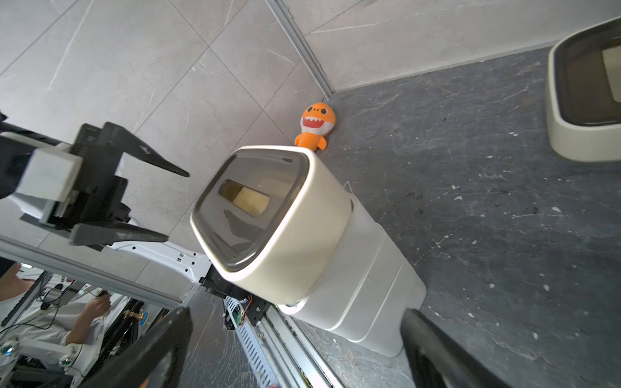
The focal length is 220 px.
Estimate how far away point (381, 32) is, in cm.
64.1
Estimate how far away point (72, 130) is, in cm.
57.8
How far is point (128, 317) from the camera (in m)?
1.018
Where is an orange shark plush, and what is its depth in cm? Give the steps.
Pixel: (318, 120)
Edge pixels: (300, 120), (329, 131)
Size in the image = √((329 − 300)² + (131 − 120)²) = 31 px
Actual size ≈ 10.5 cm
Depth = focal length × actual size ÷ size in the image = 220 × 10.5 ÷ 31 = 74.5 cm
